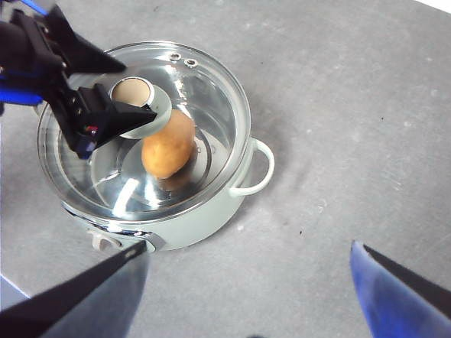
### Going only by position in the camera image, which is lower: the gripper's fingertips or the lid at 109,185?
the gripper's fingertips

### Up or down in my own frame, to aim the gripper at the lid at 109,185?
down

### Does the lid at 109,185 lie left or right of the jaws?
left

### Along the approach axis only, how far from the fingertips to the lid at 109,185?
~31.2 centimetres

